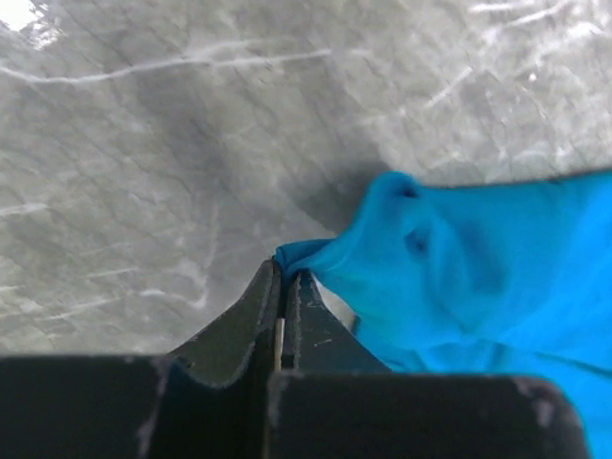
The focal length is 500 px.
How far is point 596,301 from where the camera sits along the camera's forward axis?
0.24 metres

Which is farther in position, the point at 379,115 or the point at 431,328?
the point at 431,328

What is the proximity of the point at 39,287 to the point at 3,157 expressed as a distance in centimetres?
4.8

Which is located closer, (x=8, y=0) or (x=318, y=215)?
(x=8, y=0)

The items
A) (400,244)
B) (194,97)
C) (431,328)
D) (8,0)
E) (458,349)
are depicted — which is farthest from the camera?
(458,349)

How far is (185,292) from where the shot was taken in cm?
18.4

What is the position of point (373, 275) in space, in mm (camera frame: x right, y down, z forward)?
(26, 17, 192)

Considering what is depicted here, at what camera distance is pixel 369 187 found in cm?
18.2

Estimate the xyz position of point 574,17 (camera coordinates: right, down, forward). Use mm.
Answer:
(95, -75, 169)

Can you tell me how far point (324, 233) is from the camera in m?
0.19

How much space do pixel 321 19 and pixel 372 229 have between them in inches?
3.01

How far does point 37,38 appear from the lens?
0.413 feet

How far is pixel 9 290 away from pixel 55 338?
0.084 feet

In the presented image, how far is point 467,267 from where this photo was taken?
210 millimetres

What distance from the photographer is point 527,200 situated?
20.6cm

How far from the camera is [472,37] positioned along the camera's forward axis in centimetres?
16.2

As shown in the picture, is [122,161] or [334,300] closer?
[122,161]

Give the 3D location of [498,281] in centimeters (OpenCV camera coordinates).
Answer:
(8.4, 2.2, 21.5)

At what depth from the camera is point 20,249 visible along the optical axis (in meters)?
0.16

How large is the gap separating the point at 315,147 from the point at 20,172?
3.55 inches

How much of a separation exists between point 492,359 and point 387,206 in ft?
0.38

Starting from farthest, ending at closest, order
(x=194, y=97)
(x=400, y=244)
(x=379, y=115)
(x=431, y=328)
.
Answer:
(x=431, y=328) → (x=400, y=244) → (x=379, y=115) → (x=194, y=97)

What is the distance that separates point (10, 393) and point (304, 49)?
133 millimetres
